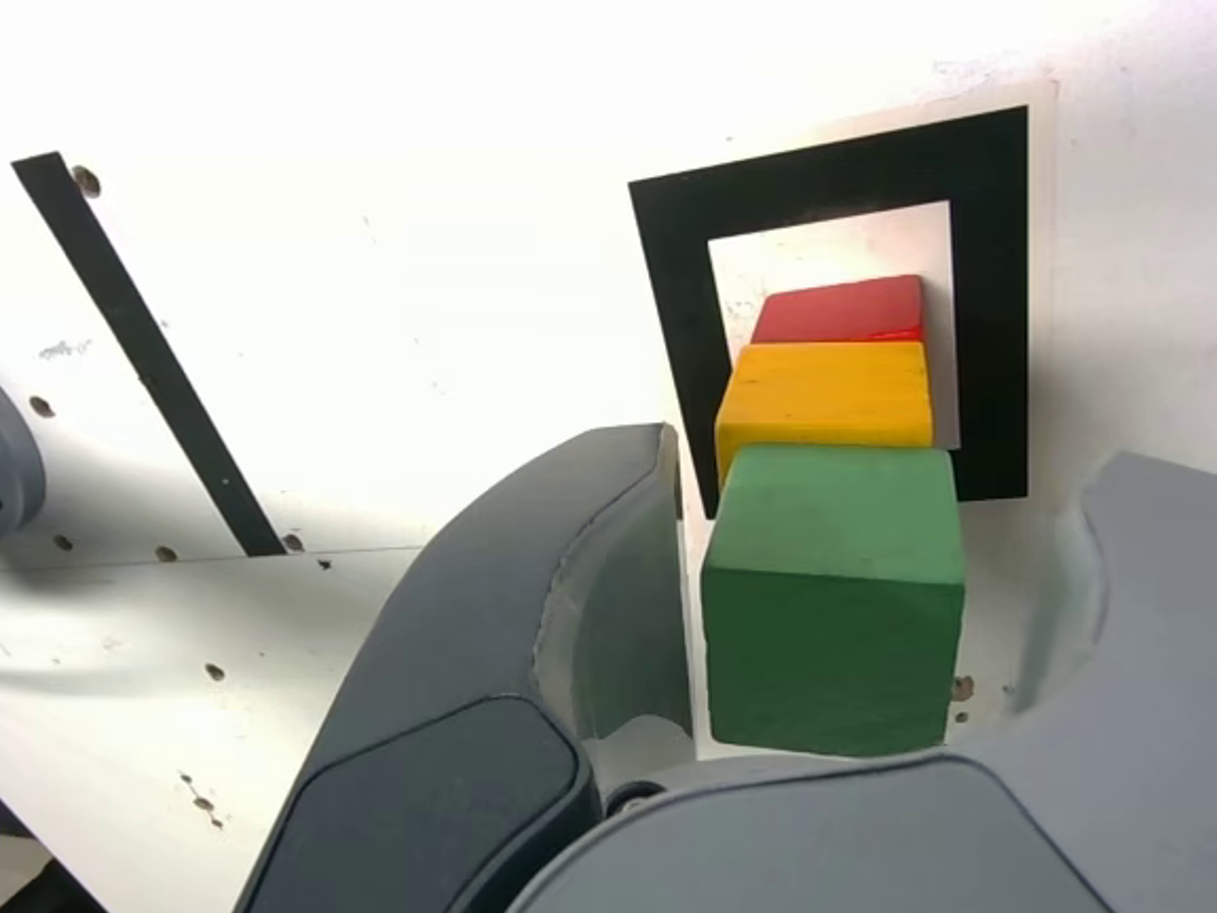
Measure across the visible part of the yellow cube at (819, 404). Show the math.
Actual span ≈ 4.0 cm
Opposite edges: (716, 417), (928, 392)
Span in the image = √((928 − 716)² + (417 − 392)²) = 213 px
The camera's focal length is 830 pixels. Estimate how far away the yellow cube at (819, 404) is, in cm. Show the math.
Distance from the camera = focal length × actual span ÷ span in the image = 830 × 4.0 ÷ 213 = 15.6 cm
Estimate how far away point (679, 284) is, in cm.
22.8
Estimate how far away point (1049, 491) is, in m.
0.238
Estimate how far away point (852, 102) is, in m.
0.194
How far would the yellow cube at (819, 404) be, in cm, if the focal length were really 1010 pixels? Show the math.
Distance from the camera = focal length × actual span ÷ span in the image = 1010 × 4.0 ÷ 213 = 19.0 cm
